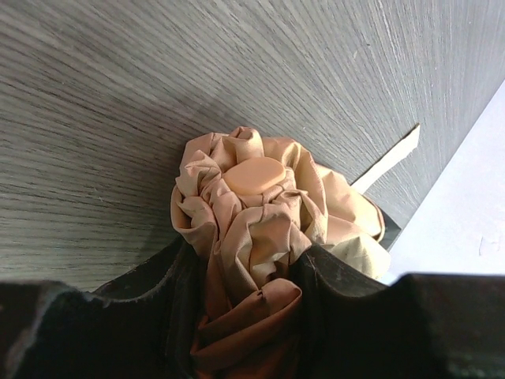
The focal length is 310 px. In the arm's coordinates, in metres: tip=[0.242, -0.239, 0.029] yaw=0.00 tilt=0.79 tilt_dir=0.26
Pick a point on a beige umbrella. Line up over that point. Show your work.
Beige umbrella: at (252, 213)
Spot straight below the gripper: (218, 208)
Offset right in the image ≈ -0.024 m (measured in the arm's xy plane; from this camera angle, the point appears right of the landing spot)
Offset up in the image ≈ 0.046 m
Image right, in the arm's axes = (cos(yaw), sin(yaw)) = (cos(0.00), sin(0.00)) = (1.000, 0.000)
Image up, in the arm's axes = (-sin(yaw), cos(yaw)) = (0.000, 1.000)
Move = offset right · image right + offset up · image up = -0.024 · (1.000, 0.000) + 0.046 · (0.000, 1.000) = (-0.024, 0.046) m
New position = tip + move = (0.242, -0.239) + (-0.024, 0.046) = (0.218, -0.193) m
Length of the move = √((-0.024)² + 0.046²) = 0.052 m
Lined up before moving (within 0.02 m)? 0.052 ≥ 0.02, so no
